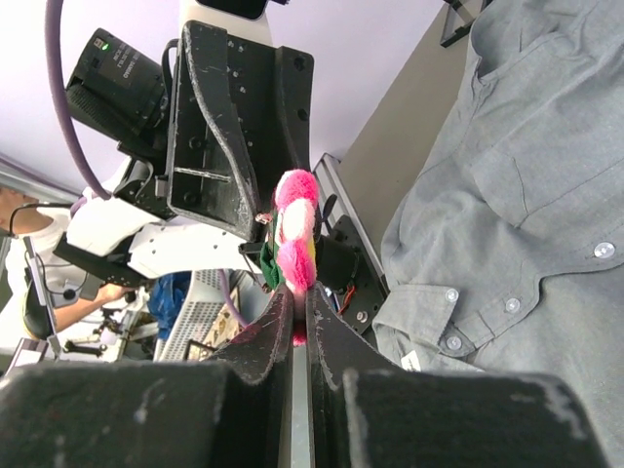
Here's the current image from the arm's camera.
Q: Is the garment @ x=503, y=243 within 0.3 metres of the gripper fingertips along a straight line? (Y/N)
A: Y
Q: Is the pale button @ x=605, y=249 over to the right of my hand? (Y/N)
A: Y
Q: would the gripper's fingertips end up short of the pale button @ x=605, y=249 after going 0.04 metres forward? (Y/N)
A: Y
